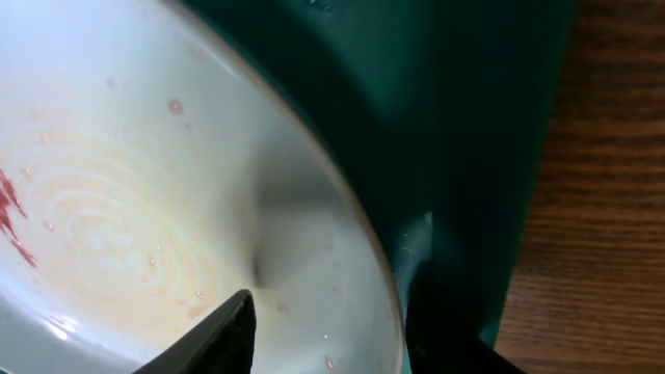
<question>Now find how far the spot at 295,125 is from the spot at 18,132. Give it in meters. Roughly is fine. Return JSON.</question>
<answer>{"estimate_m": 0.08}</answer>
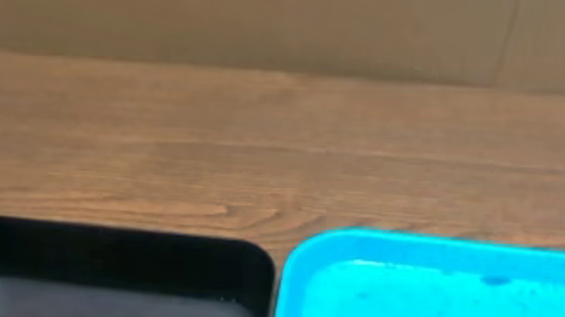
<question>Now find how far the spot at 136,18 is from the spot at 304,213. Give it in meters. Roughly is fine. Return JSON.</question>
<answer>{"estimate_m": 0.36}</answer>
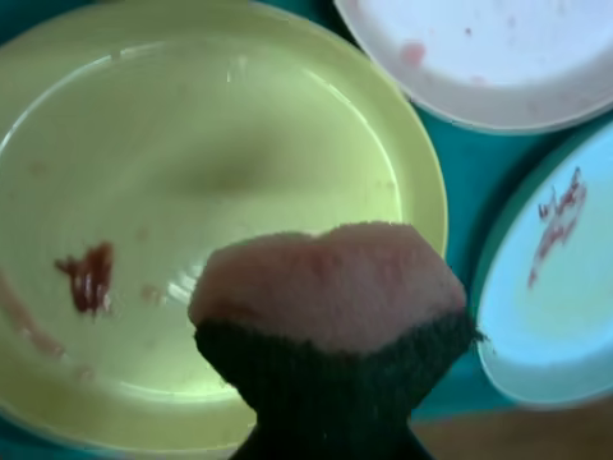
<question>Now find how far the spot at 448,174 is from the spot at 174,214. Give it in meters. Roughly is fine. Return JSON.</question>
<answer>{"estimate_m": 0.12}</answer>
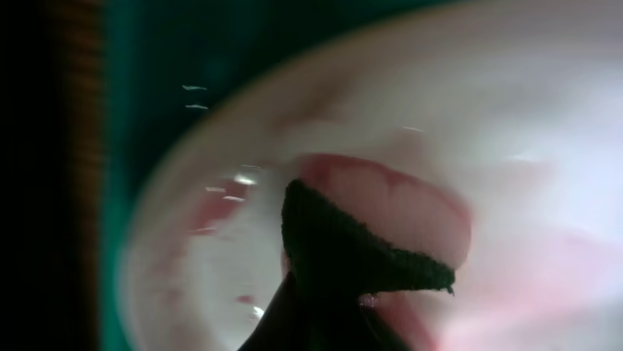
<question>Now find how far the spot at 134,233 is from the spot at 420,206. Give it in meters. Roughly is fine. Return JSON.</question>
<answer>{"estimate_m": 0.09}</answer>
